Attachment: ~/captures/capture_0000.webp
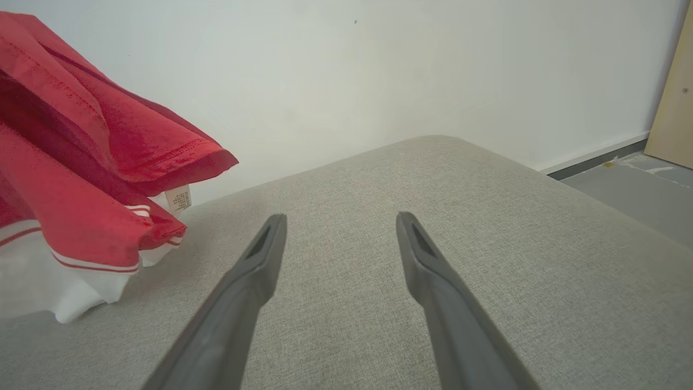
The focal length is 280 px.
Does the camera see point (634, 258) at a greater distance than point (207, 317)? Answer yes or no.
yes
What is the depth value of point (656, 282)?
16.7 cm
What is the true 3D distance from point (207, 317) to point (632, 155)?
117.2 cm
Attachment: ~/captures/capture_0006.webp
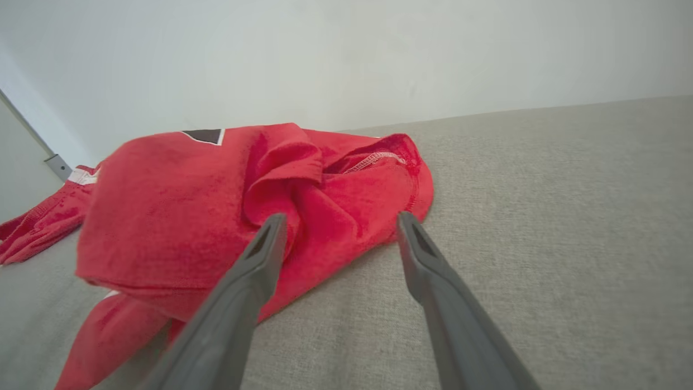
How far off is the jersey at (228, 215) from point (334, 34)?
47.6 cm
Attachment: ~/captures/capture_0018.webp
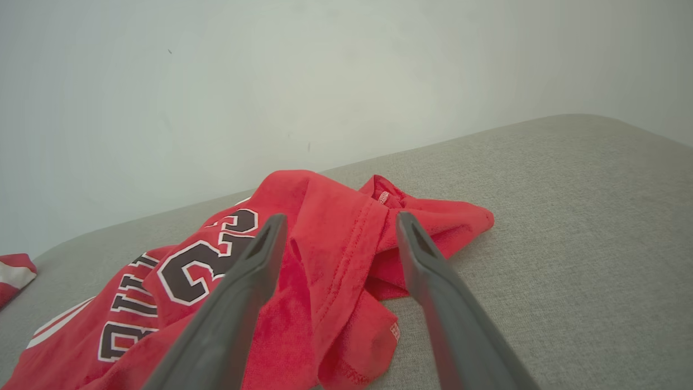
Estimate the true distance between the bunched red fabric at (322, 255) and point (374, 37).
46.5 cm
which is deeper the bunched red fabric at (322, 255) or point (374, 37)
point (374, 37)
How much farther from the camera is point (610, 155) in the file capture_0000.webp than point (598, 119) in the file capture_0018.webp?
39.5 cm
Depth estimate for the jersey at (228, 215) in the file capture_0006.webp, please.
15.3 cm
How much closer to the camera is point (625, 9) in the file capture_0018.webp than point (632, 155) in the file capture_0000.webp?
34.5 cm
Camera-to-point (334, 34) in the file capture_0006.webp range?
51.7 cm
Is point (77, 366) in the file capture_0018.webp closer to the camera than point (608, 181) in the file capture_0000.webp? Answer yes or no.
yes
